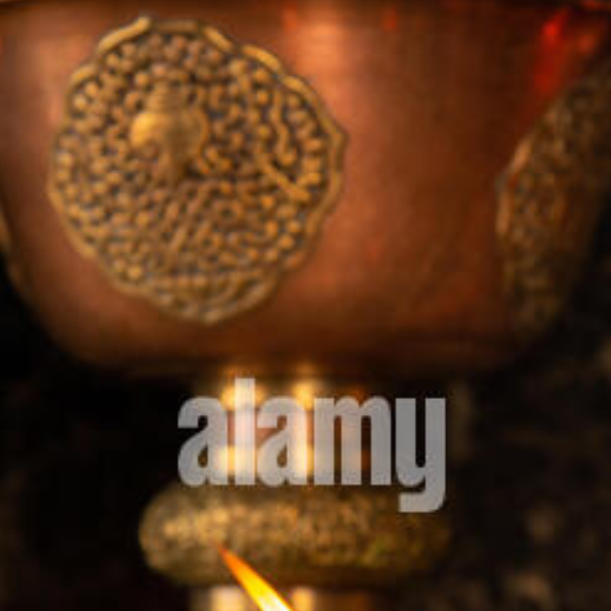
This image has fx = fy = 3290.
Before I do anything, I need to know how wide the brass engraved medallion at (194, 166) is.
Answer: 5.5 centimetres
